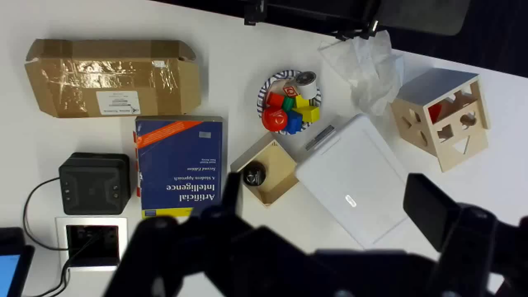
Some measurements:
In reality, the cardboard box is 6 inches wide.
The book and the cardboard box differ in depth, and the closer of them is the cardboard box.
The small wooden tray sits 31 inches from the camera.
